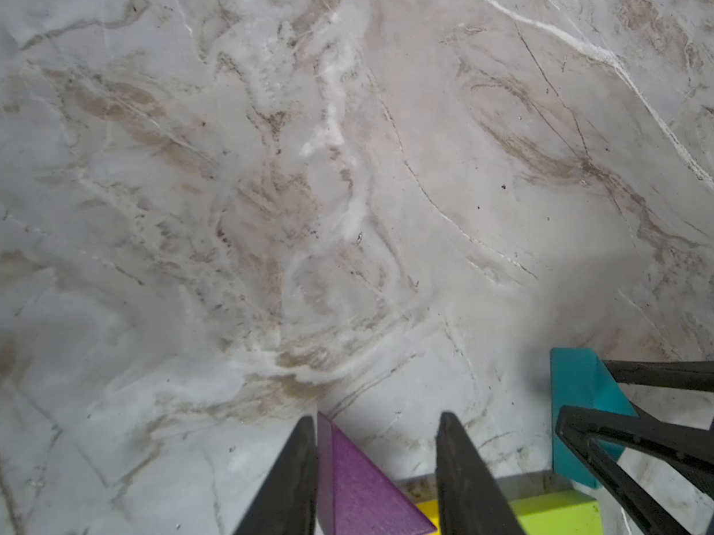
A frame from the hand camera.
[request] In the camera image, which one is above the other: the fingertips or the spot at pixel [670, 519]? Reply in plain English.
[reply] In the camera image, the fingertips are above the spot at pixel [670, 519].
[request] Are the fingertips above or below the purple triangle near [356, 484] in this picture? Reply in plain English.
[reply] The fingertips appear above the purple triangle near [356, 484] in the picture.
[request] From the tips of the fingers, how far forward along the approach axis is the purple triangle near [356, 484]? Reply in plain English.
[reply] Along where the gripper points, the separation between its tips and the purple triangle near [356, 484] is 0.9 in.
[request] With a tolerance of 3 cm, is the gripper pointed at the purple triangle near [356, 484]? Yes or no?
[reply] No.
